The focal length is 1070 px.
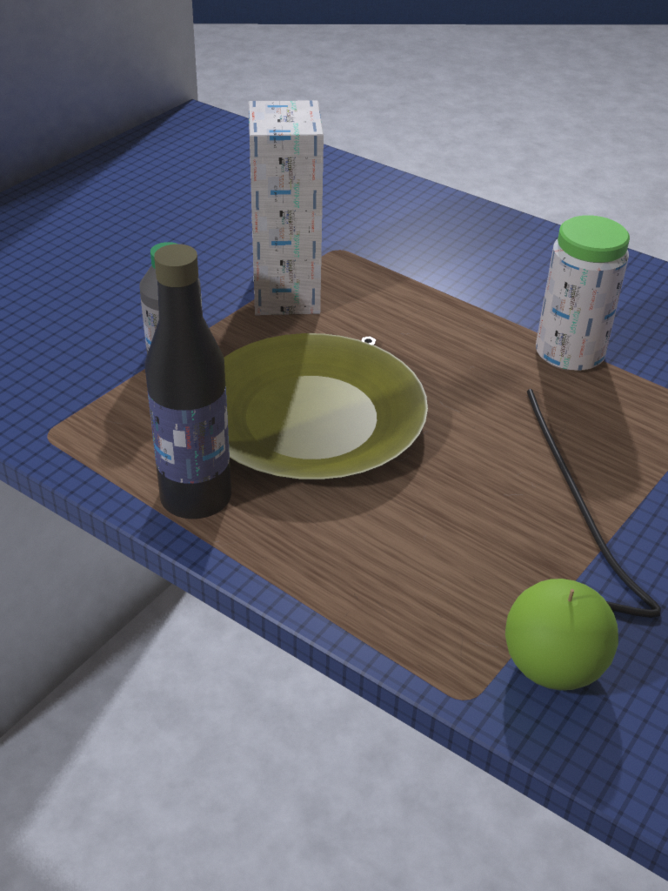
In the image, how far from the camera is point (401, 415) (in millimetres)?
969

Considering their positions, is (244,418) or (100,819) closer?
(244,418)

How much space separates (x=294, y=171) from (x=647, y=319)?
401mm

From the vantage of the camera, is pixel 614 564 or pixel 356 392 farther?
pixel 356 392

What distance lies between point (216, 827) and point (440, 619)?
3.204 ft

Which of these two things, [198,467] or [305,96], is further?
[305,96]

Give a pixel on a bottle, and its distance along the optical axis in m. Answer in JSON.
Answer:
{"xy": [187, 393], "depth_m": 0.796}

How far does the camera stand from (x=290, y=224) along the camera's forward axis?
1.04m

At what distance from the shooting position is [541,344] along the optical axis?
1.05 metres

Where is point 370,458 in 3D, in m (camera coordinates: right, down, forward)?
(0.032, 0.012, 0.919)

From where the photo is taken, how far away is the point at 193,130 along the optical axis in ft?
4.69

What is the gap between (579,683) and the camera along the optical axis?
73.0 centimetres

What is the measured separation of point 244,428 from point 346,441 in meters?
0.09

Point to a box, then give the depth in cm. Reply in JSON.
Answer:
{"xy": [286, 205], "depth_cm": 102.5}

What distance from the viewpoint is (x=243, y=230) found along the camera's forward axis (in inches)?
48.65

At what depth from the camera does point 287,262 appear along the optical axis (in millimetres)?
1066

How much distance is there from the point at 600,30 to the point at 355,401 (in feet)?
12.23

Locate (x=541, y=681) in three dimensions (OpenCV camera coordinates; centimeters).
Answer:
(14.2, 16.2, 73.7)

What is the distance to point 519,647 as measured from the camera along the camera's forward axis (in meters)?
0.73
